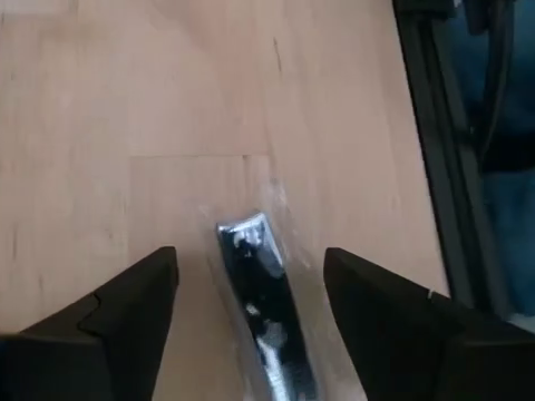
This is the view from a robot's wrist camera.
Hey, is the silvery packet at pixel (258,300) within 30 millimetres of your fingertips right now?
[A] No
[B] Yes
B
